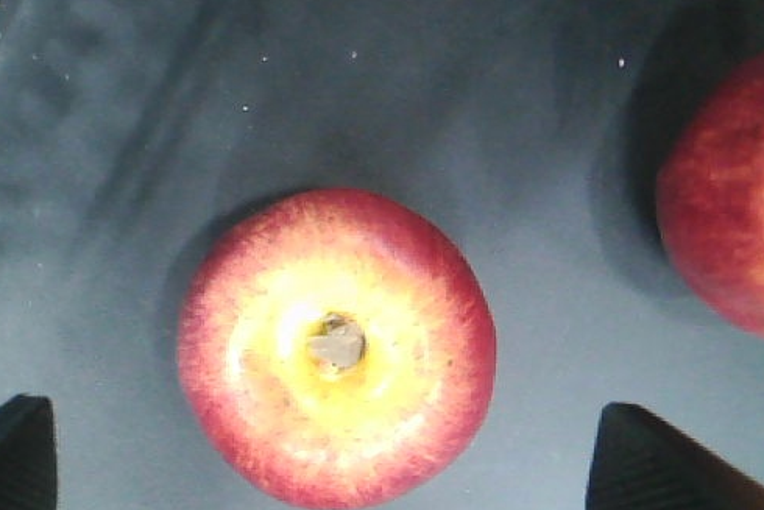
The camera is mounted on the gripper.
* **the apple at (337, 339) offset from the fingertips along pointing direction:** 5 centimeters
